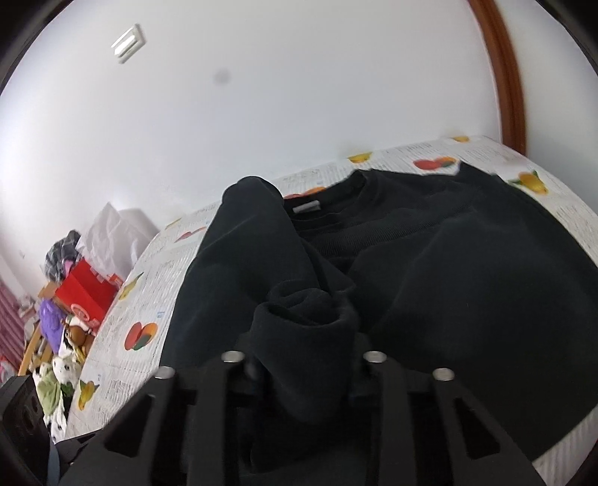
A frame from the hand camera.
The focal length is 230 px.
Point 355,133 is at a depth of 419 millimetres.
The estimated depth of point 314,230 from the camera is 259 millimetres.
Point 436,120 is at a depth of 378 millimetres.
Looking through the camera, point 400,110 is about 378 millimetres away.
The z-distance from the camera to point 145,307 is 283 millimetres.
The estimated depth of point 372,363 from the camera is 74 millimetres.
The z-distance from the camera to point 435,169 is 316 millimetres.
